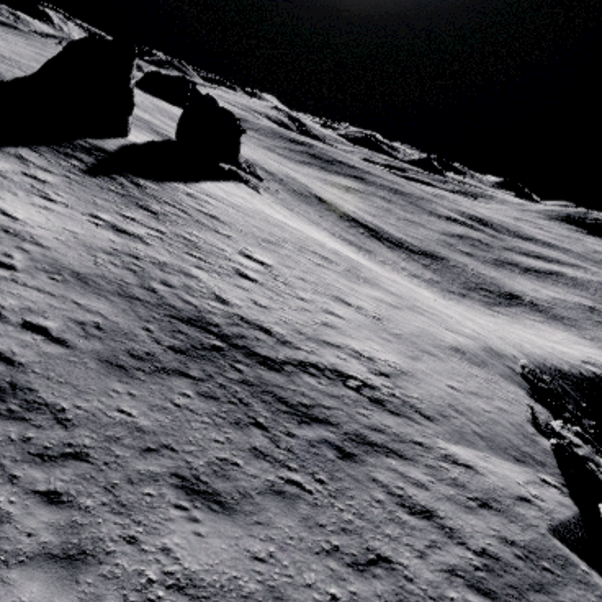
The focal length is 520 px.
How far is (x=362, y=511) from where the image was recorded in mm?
10778

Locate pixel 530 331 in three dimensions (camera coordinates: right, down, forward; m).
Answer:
(26.55, 3.53, 58.70)

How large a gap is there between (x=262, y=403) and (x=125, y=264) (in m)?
7.65

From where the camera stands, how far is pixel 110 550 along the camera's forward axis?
26.4 feet

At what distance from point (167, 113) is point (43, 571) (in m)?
72.5

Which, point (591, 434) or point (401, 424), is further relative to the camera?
point (591, 434)

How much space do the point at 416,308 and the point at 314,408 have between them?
57.4 ft

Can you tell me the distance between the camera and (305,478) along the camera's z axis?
1114cm

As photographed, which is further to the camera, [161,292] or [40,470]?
[161,292]

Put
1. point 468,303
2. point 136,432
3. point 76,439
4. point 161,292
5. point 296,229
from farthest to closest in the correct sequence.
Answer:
point 468,303
point 296,229
point 161,292
point 136,432
point 76,439

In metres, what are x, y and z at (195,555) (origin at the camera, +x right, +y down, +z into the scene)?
(-1.66, 4.07, 8.45)

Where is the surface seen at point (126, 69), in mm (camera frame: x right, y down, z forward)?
(-11978, -16047, 37263)

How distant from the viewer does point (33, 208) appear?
1943 centimetres

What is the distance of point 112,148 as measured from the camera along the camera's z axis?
111 feet

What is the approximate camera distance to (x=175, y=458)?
1033 centimetres

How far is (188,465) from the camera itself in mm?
10294

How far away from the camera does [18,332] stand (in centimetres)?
1219

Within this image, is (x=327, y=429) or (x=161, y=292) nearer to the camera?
(x=327, y=429)

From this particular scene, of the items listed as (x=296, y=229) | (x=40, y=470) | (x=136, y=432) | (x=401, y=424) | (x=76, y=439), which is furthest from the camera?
(x=296, y=229)

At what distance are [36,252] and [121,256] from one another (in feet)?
9.03

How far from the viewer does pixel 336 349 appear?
1793cm

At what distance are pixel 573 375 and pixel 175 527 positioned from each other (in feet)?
132

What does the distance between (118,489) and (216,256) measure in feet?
46.1
